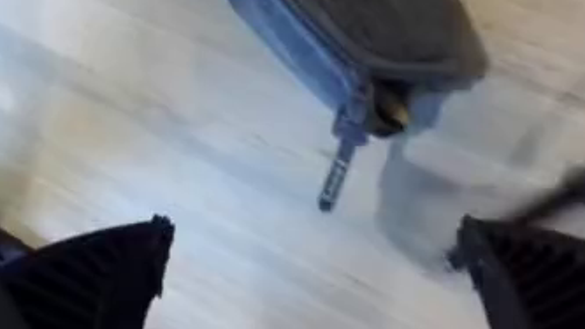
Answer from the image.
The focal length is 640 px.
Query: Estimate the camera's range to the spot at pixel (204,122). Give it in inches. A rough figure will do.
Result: 16 inches
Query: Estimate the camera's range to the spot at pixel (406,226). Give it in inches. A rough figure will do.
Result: 14 inches
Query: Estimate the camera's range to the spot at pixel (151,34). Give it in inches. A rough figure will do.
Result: 16 inches
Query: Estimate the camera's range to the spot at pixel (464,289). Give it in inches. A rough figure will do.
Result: 14 inches
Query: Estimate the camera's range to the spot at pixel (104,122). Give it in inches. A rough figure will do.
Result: 18 inches
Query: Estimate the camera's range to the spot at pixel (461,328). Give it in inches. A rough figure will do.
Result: 14 inches
